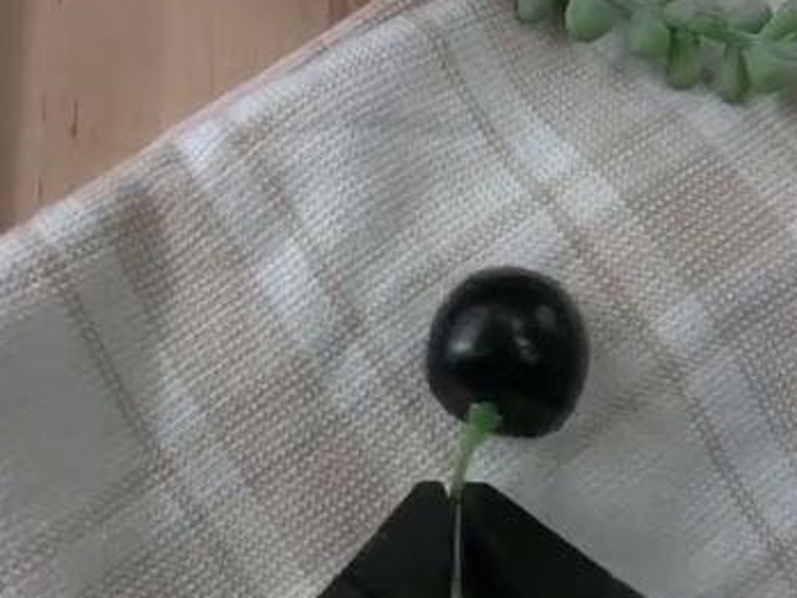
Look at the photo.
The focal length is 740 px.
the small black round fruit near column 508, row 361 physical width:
2.3 cm
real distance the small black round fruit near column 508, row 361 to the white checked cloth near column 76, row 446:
6.6 cm
